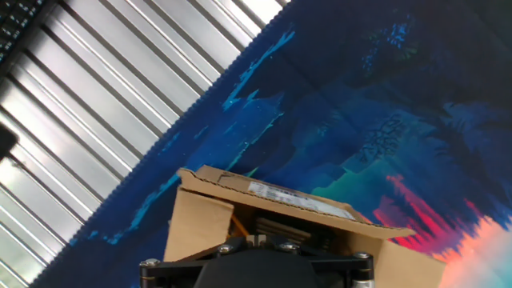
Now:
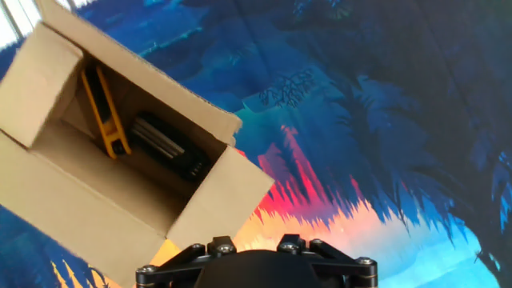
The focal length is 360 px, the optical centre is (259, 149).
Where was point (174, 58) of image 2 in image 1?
[267, 149]
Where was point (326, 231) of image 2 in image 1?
[457, 257]
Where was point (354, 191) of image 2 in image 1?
[473, 212]
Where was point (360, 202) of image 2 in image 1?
[481, 220]
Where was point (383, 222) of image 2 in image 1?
[507, 230]
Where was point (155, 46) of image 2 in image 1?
[247, 145]
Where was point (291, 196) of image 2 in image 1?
[416, 237]
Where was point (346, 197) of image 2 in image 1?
[466, 220]
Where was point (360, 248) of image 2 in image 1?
[493, 261]
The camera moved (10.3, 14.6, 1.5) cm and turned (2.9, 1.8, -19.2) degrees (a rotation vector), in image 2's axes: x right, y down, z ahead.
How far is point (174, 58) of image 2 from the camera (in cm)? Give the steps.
In image 1: (267, 149)
Lens distortion: small
Corrected for the turn = (267, 149) rotated by (-2.9, -1.8, 19.2) degrees = (252, 168)
Shift in y = 168 − 58 = 110 px
Pixels from centre = 168 − 149 = 19 px
Depth = (focal length × move down − pixels from centre × move ahead) ÷ shift = (360 × 14.6 − 19 × 1.5) ÷ 110 = (5256 − 28.5) ÷ 110 = 5227.5 ÷ 110 = 47.5 cm
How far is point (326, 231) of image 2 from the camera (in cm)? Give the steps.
In image 1: (457, 257)
Lens distortion: small
Corrected for the turn = (457, 257) rotated by (-2.9, -1.8, 19.2) degrees = (397, 333)
Shift in y = 333 − 231 = 102 px
Pixels from centre = 333 − 149 = 184 px
Depth = (focal length × move down − pixels from centre × move ahead) ÷ shift = (360 × 14.6 − 184 × 1.5) ÷ 102 = (5256 − 276) ÷ 102 = 4980 ÷ 102 = 48.8 cm
